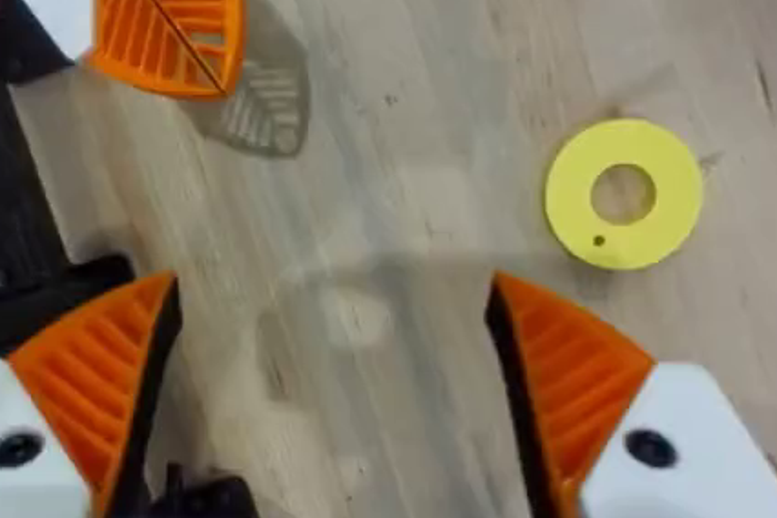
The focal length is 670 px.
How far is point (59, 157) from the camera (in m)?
0.456
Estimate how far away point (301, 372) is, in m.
0.445
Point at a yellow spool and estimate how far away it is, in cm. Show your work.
Pixel: (626, 141)
Edges: (546, 194), (701, 194)
Size in pixels = 701 − 546 = 155 px
True size ≈ 8.8 cm
Distance = focal length × true size / size in pixels = 670 × 8.8 / 155 = 38.0 cm
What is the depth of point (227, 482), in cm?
44.8
